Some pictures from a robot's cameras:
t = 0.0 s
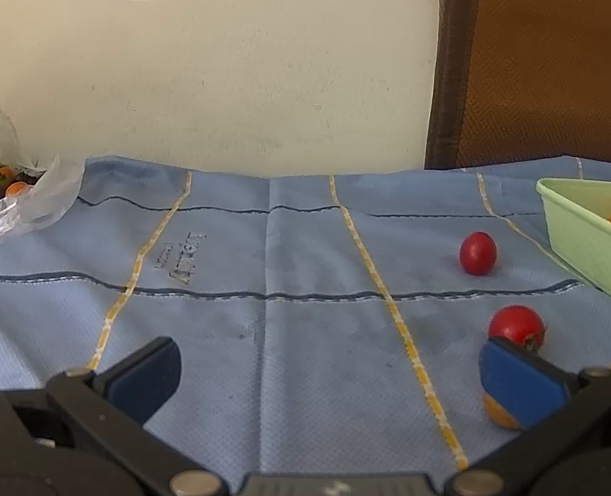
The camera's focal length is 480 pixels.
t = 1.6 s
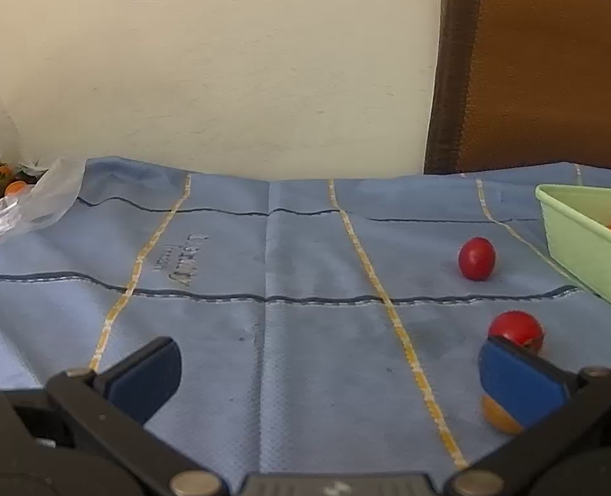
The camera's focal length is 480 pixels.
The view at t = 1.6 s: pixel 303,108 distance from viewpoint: 50.3 cm
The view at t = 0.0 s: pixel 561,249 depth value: 34.2 cm
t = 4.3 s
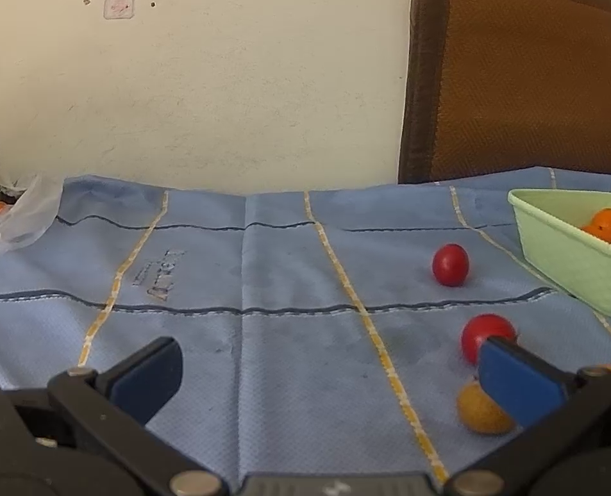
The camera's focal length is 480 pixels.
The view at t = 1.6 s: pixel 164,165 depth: 51.8 cm
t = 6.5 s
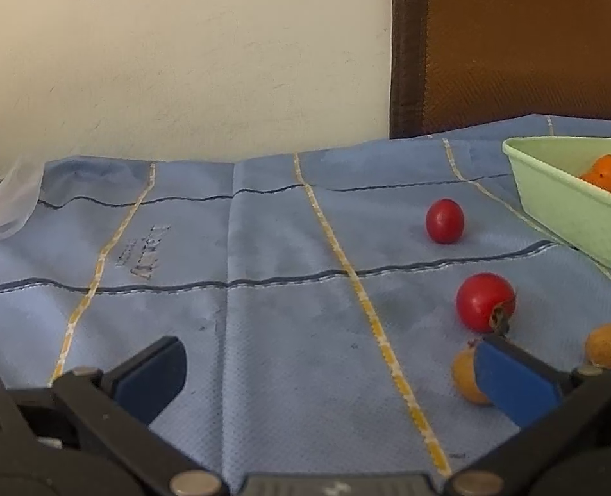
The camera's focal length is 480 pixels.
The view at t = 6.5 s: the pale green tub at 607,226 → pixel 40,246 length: 38.8 cm
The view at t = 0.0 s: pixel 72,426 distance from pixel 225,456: 10.2 cm
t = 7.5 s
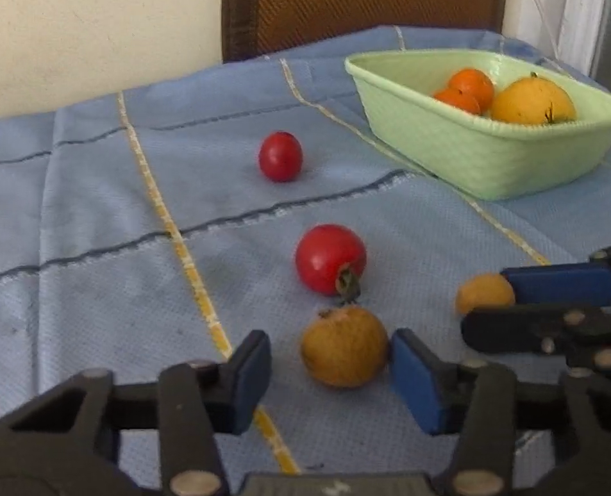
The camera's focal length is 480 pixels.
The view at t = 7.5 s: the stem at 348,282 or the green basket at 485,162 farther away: the green basket
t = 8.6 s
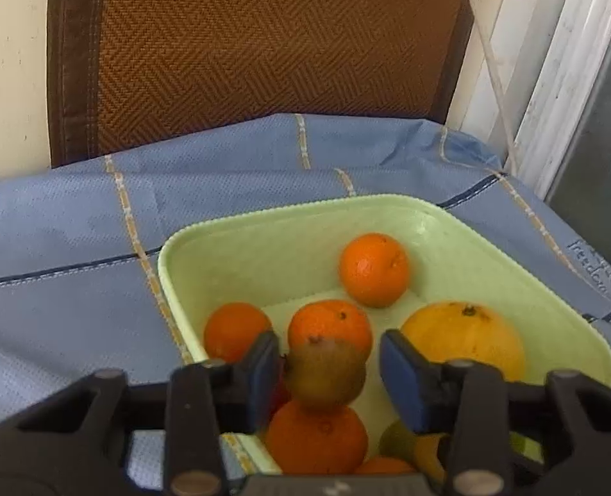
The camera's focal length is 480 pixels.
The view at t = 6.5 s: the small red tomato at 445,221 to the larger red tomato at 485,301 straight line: 10.3 cm
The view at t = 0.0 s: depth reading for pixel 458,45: 45.9 cm
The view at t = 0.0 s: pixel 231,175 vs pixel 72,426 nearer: pixel 72,426
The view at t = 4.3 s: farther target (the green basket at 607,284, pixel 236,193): pixel 236,193
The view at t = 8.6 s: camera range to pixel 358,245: 26.1 cm
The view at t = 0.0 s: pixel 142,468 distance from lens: 6.5 cm
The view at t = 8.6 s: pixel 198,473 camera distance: 6.4 cm
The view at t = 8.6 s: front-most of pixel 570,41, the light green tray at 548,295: the light green tray at 548,295
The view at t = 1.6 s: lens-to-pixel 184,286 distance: 28.9 cm
